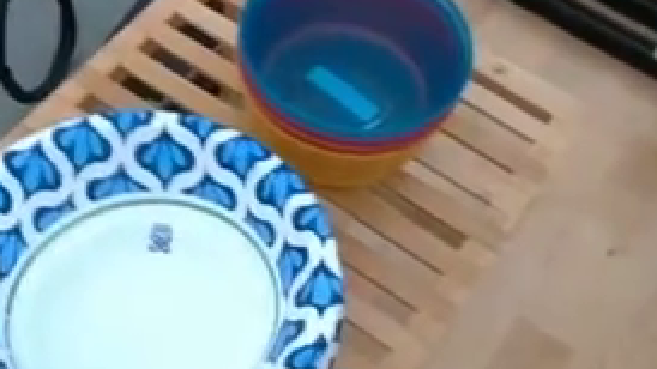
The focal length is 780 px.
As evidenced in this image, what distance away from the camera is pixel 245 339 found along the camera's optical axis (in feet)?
1.201

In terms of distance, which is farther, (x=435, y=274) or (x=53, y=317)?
(x=435, y=274)

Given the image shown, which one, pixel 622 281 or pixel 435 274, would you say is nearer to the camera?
pixel 435 274

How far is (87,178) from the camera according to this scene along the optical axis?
38.3 centimetres

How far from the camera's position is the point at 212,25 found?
1.595 ft

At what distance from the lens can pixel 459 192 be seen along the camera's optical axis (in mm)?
447

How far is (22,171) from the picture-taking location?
1.195 feet

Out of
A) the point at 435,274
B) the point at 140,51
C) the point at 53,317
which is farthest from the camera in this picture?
the point at 140,51

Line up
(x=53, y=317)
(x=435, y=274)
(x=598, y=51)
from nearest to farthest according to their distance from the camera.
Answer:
(x=53, y=317) → (x=435, y=274) → (x=598, y=51)

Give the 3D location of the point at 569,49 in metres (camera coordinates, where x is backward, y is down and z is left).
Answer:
(-0.748, -0.118, -0.210)

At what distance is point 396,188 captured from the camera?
1.443 ft

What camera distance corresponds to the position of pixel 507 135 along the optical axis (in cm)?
47.3

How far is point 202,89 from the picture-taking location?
0.457 m

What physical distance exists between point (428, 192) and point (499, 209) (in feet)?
0.133

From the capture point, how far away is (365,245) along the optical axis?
419mm

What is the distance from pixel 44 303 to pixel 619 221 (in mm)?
472

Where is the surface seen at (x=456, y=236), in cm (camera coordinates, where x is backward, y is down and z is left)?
(-43.2, 2.9, -6.7)

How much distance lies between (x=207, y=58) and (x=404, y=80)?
12.0 centimetres

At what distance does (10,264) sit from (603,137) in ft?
1.698

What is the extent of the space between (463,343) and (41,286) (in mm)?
326

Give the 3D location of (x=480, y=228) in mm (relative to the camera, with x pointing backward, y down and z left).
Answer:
(-437, 25, -80)

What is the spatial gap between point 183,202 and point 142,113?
0.166 feet
